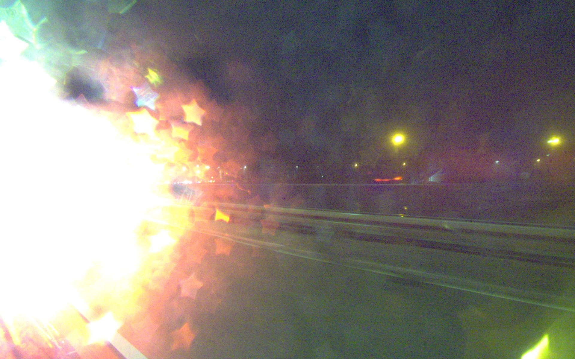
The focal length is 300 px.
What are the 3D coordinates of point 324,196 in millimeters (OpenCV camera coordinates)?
(1365, 572, 9807)

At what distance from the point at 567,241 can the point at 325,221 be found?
3624 mm

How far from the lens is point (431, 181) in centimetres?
763

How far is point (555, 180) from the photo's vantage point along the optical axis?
6061mm

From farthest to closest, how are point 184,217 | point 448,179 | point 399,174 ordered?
point 399,174
point 184,217
point 448,179

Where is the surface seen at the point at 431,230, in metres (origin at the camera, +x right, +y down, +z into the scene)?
(2.42, 0.81, 4.85)

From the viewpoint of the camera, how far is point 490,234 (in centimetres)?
432

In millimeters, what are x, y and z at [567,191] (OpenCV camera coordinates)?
(5711, 256, 6005)

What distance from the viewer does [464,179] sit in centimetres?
711

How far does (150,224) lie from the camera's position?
333 inches

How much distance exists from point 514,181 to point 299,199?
20.0ft

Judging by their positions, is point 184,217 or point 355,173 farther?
point 355,173

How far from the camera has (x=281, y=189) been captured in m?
11.2

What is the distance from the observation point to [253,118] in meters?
2.50

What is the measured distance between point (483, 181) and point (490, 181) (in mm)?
184

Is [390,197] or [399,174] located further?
[399,174]

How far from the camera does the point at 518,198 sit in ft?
21.3

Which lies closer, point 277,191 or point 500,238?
point 500,238

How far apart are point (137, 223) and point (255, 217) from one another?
10.5 ft

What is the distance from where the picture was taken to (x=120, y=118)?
2.84 meters

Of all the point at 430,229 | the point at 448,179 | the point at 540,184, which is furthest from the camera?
the point at 448,179

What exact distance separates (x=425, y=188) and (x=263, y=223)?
4.33m

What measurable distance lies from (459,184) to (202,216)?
26.9 feet
